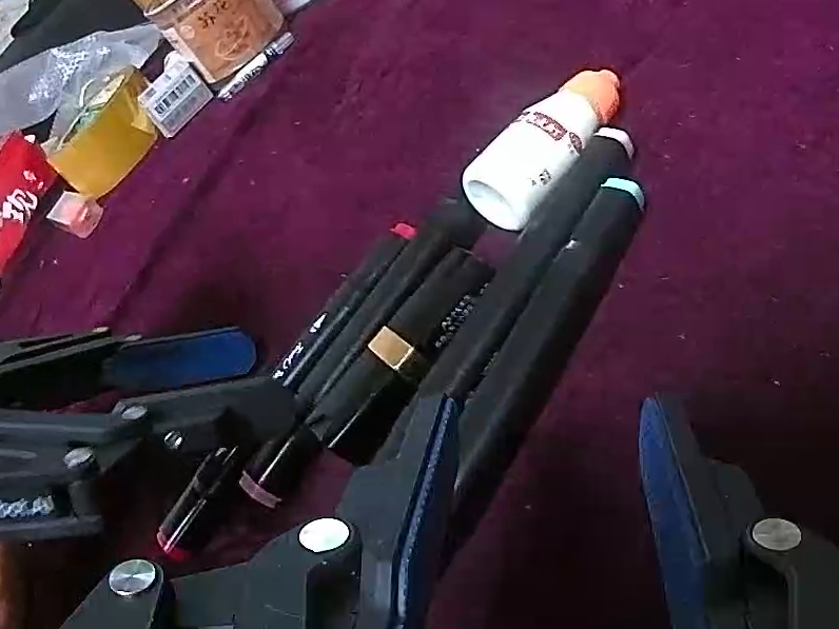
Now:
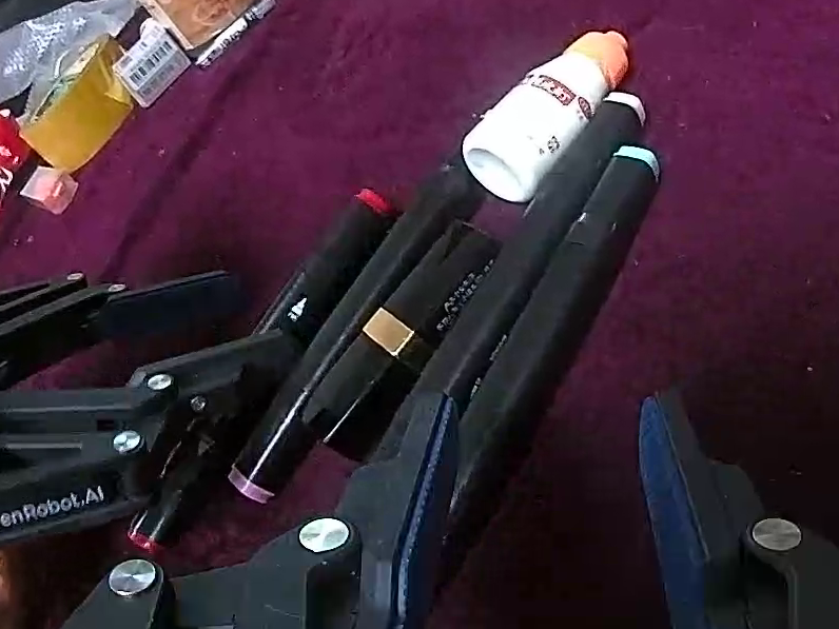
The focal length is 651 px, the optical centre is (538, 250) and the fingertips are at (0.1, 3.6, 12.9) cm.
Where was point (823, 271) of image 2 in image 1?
[797, 293]
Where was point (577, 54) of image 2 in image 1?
[570, 92]
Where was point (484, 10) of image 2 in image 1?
[490, 48]
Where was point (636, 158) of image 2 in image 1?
[621, 189]
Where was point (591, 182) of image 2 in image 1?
[579, 212]
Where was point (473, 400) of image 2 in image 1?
[467, 410]
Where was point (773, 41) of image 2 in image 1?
[758, 75]
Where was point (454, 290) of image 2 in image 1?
[452, 310]
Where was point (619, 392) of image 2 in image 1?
[602, 408]
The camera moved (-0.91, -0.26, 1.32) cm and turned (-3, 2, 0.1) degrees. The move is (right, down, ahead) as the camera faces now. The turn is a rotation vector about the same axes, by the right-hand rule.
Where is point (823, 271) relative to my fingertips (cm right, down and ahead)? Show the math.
Match in image 1: (797, 293)
Lens distortion: too large to triangulate
Depth by eye ≈ 15.4 cm
Right of the camera ≈ 7.2 cm
Down from the camera ≈ 0.5 cm
From the fingertips = (right, down, depth) - fingertips = (7.2, 0.5, 15.4) - (0.1, 3.6, 12.9) = (7.1, -3.1, 2.5) cm
Between the fingers? no
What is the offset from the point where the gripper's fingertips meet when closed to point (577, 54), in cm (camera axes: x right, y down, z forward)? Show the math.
Match in image 1: (570, 92)
Lens distortion: small
Corrected for the turn = (570, 92) rotated by (3, -2, -0.1) degrees = (547, 56)
Disparity in x = 547 - 577 = -30 px
Pixels from centre = 547 - 538 = 9 px
Depth = (focal length * move right - pixels from centre * move ahead) / disparity = (651 * (-0.91) - 9 * 1.32) / (-30) = (-592.41 - 11.88) / (-30) = -604.29 / (-30) = 20.1 cm
Right of the camera ≈ 1.2 cm
Down from the camera ≈ -6.3 cm
From the fingertips = (right, down, depth) - fingertips = (1.2, -6.3, 20.1) - (0.1, 3.6, 12.9) = (1.1, -9.9, 7.2) cm
Between the fingers? no
